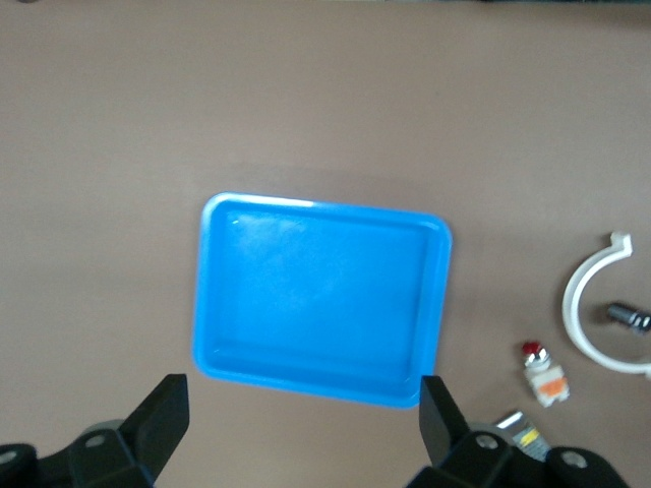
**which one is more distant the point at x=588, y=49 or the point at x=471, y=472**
The point at x=588, y=49.

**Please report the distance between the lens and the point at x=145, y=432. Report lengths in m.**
0.117 metres.

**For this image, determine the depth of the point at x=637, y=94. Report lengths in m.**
0.495 metres.

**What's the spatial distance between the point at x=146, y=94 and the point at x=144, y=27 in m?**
0.090 metres.

